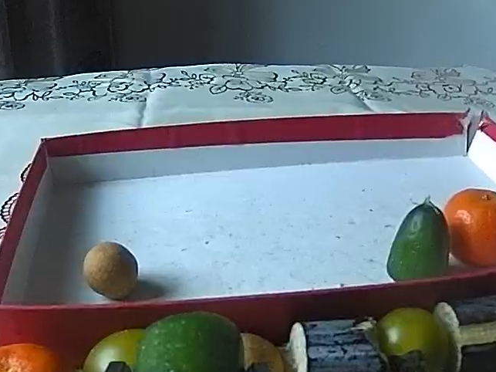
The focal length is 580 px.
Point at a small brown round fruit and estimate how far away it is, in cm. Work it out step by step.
Pixel: (112, 270)
Opposite edges: (84, 256), (136, 283)
Size in pixels = √((136 − 84)² + (283 − 256)²) = 59 px
True size ≈ 2.7 cm
Distance = focal length × true size / size in pixels = 580 × 2.7 / 59 = 26.5 cm
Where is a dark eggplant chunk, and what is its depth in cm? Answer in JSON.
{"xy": [343, 361], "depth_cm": 19.4}
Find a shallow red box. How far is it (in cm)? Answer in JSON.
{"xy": [362, 299], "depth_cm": 21.9}
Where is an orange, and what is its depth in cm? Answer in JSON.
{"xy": [482, 226], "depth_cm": 26.7}
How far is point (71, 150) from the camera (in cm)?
37.5
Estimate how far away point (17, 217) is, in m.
0.288
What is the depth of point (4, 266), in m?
0.252
